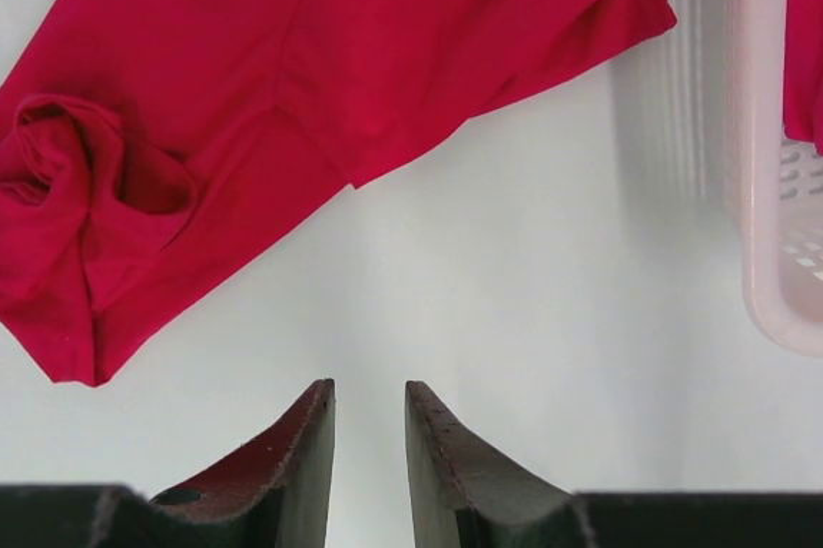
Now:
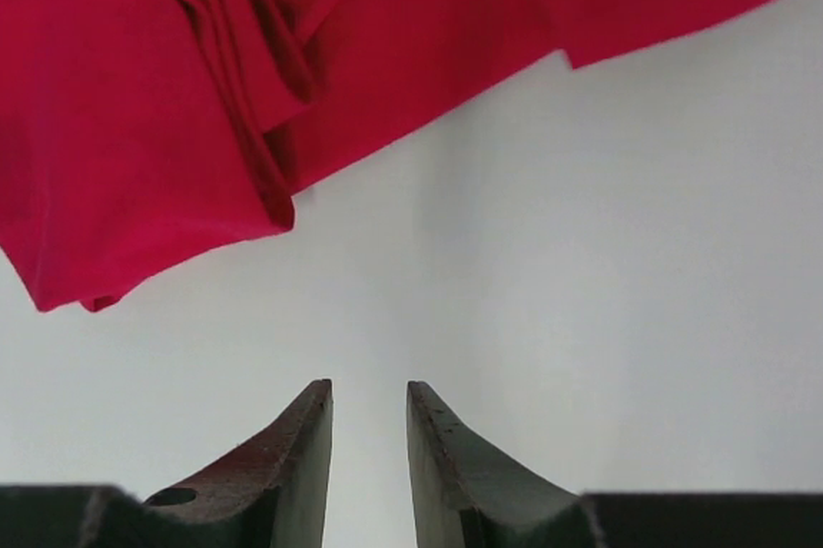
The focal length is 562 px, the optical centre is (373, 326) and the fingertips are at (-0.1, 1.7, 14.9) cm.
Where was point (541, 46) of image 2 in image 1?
[338, 182]
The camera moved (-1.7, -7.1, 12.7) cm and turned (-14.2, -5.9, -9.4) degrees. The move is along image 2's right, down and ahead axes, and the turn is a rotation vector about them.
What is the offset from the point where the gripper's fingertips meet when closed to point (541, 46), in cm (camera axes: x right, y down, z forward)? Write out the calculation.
Match in image 1: (338, 182)
Lens distortion: small
Corrected for the turn = (338, 182) rotated by (14.2, 5.9, 9.4) degrees = (434, 21)
Parallax in x = 434 - 541 = -107 px
Pixels from centre = 434 - 373 = 61 px
Depth = (focal length * move right - pixels from centre * move ahead) / parallax = (562 * (-1.7) - 61 * 12.7) / (-107) = (-955.4 - 774.7) / (-107) = -1730.1 / (-107) = 16.2 cm
Right of the camera = (x - centre x) * depth / focal length = (541 - 373) * 16.2 / 562 = 4.8 cm
Down from the camera = (y - centre y) * depth / focal length = (46 - 326) * 16.2 / 562 = -8.1 cm
From the fingertips = (right, down, depth) - fingertips = (4.8, -8.1, 16.2) - (-0.1, 1.7, 14.9) = (4.9, -9.8, 1.3) cm
Would the fingertips close on that exact spot? no
